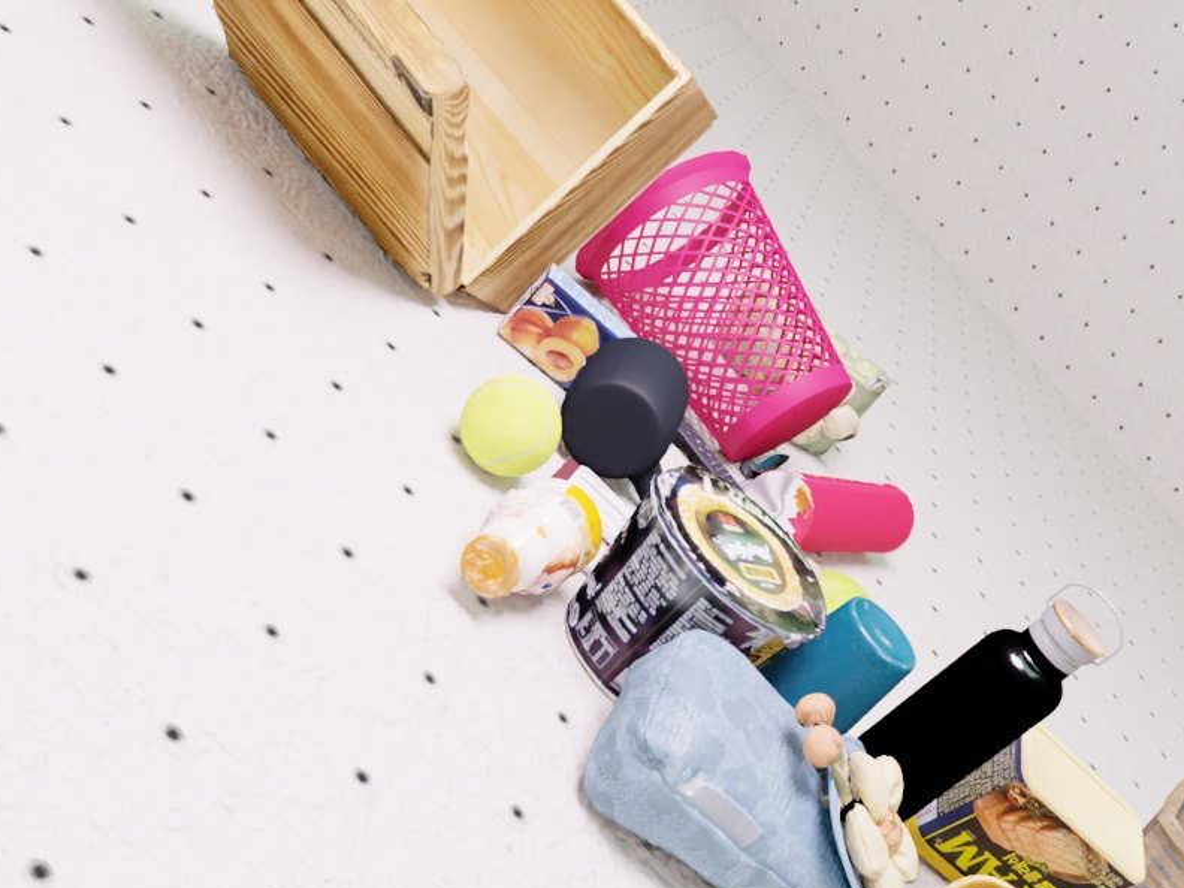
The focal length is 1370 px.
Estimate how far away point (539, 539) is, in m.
0.770
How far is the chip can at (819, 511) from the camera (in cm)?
120.7
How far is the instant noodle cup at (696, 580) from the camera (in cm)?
83.4
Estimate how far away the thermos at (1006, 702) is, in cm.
85.6
